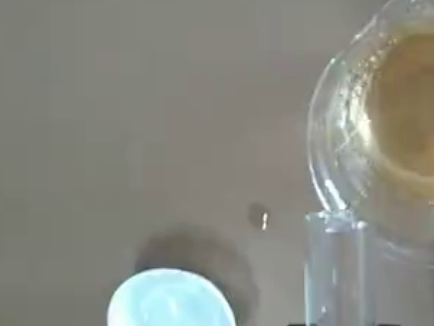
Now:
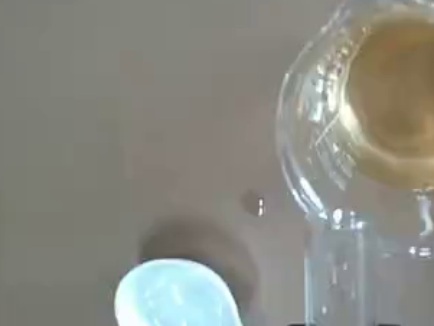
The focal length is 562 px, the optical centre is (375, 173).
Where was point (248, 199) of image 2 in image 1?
[252, 213]
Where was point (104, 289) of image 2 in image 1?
[97, 299]
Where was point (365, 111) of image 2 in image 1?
[383, 126]
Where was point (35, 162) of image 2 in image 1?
[35, 164]
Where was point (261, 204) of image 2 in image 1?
[265, 217]
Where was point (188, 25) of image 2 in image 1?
[206, 32]
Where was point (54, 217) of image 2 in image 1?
[49, 222]
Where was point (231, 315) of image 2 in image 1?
out of view
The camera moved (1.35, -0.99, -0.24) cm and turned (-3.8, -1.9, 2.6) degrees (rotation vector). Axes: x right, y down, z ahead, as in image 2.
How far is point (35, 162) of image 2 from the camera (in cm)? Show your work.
In image 1: (35, 164)
Lens distortion: too large to triangulate
Estimated depth ≈ 28.9 cm
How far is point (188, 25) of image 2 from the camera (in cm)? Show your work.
In image 1: (206, 32)
Lens distortion: small
With the camera's turn undone = (206, 32) rotated by (3.8, 1.9, -2.6) degrees = (216, 1)
Parallax in x = 216 − 188 = 28 px
Pixels from centre = 216 − 375 = -159 px
Depth = (focal length × move right − pixels from centre × move ahead) / parallax = (562 × 1.35 − (-159) × (-0.24)) / 28 = (758.7 − 38.16) / 28 = 720.54 / 28 = 25.7 cm
